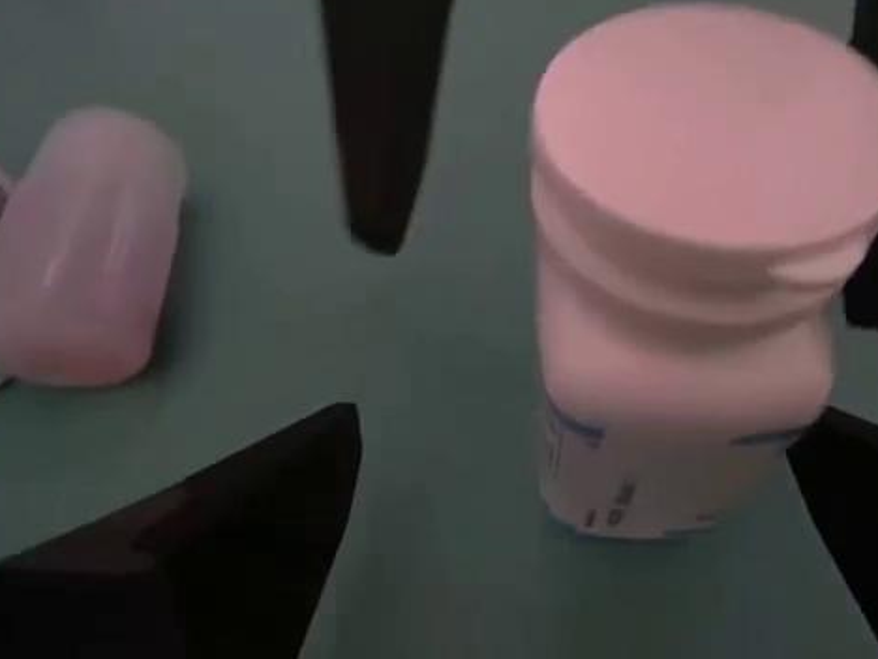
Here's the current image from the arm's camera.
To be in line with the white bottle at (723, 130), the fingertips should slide 1 centimeter right.
